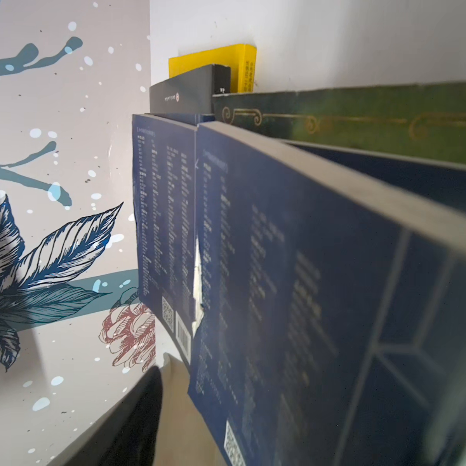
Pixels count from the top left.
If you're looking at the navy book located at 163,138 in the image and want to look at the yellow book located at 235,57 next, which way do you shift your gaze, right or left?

Right

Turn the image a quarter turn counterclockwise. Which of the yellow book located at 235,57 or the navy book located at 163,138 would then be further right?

The navy book

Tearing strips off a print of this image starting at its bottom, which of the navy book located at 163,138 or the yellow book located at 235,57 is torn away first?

The navy book

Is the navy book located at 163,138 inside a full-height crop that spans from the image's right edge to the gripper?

No

